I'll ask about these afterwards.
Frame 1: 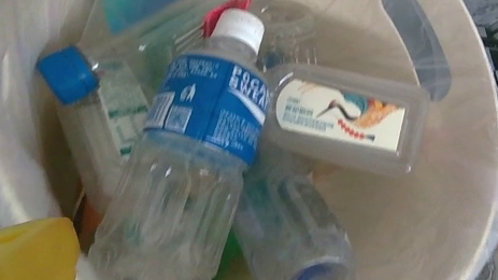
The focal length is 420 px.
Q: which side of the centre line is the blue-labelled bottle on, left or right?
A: left
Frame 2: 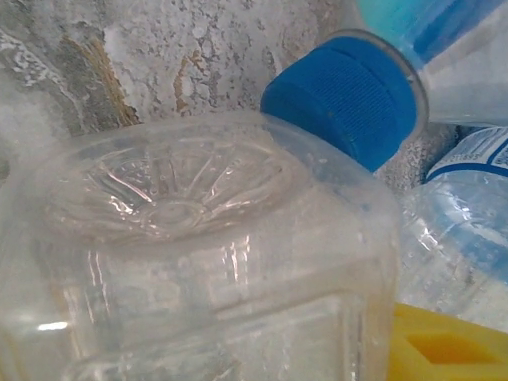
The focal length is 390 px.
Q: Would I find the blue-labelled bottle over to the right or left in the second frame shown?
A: right
